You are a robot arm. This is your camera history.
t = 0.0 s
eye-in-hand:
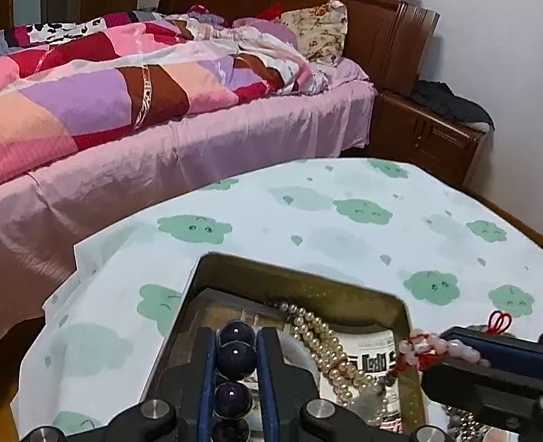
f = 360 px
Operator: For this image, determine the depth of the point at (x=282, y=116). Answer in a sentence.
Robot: The point at (x=282, y=116) appears at a camera distance of 116.4 centimeters.
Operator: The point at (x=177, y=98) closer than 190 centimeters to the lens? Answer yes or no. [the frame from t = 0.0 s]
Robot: yes
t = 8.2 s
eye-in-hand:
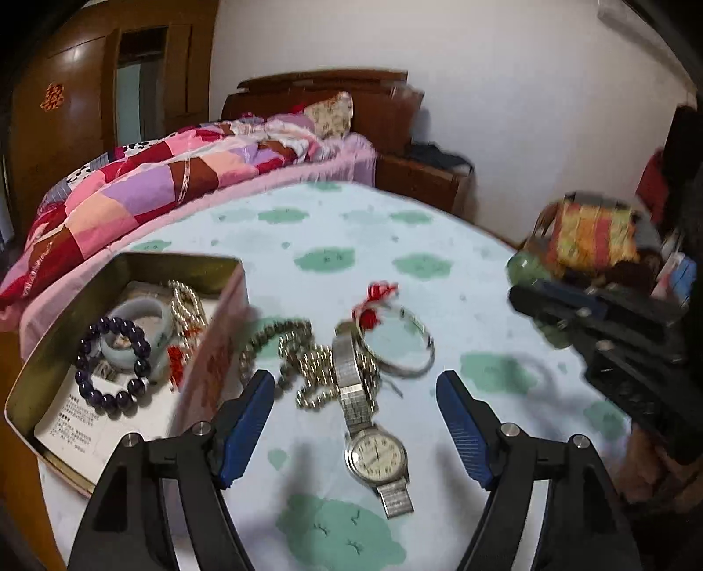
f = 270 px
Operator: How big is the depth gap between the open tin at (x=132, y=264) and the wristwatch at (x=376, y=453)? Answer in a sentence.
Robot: The open tin at (x=132, y=264) sits deeper in the scene than the wristwatch at (x=376, y=453), by 5.6 centimeters.
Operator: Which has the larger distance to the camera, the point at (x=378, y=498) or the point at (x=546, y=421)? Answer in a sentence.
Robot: Depth comparison of the point at (x=378, y=498) and the point at (x=546, y=421): the farther is the point at (x=546, y=421).
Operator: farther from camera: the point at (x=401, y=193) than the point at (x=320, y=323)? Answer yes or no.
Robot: yes
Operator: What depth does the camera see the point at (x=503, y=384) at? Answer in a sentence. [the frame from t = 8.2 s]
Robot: Measured from the camera, the point at (x=503, y=384) is 18.2 centimeters away.
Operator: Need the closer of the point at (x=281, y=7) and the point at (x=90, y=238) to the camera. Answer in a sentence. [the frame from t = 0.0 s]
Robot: Comparing how far the point at (x=281, y=7) and the point at (x=90, y=238) are from the camera, the nearer is the point at (x=90, y=238).
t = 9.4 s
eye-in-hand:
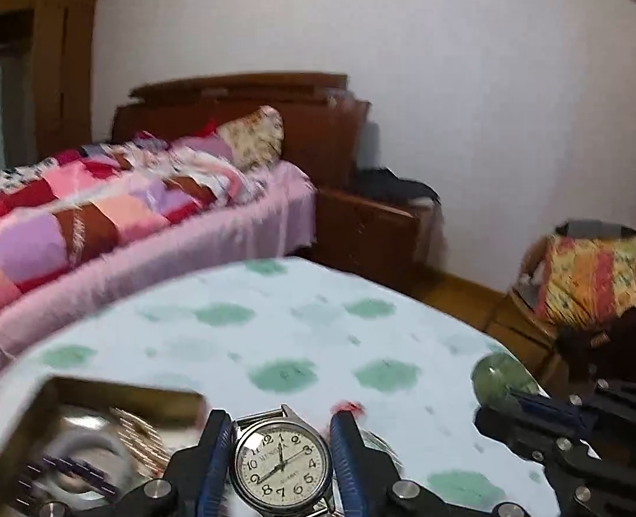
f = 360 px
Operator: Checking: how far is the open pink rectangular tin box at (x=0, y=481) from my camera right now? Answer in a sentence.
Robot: In this image, the depth of the open pink rectangular tin box at (x=0, y=481) is roughly 13.8 centimeters.
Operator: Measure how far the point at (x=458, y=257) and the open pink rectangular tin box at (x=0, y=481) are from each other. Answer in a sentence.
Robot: The direct distance between the point at (x=458, y=257) and the open pink rectangular tin box at (x=0, y=481) works out to 205.0 centimeters.
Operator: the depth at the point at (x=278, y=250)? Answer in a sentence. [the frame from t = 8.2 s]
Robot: The picture puts the point at (x=278, y=250) at a depth of 29.3 centimeters.
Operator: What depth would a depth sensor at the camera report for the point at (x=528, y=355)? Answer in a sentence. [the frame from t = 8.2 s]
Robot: The distance between the lens and the point at (x=528, y=355) is 20.4 centimeters.
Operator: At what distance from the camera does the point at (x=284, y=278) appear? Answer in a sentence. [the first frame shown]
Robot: The point at (x=284, y=278) lies at roughly 24.9 centimeters from the camera.
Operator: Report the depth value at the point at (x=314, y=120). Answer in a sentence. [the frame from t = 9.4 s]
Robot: The point at (x=314, y=120) sits 180.0 centimeters from the camera.
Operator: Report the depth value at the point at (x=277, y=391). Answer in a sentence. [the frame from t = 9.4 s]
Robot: The point at (x=277, y=391) lies at roughly 31.8 centimeters from the camera.
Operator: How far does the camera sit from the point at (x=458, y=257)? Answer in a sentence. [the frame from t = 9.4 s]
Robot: The point at (x=458, y=257) appears at a camera distance of 191.6 centimeters.
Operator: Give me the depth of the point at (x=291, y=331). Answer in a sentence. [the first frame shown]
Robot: From the look of it, the point at (x=291, y=331) is 25.2 centimeters from the camera.
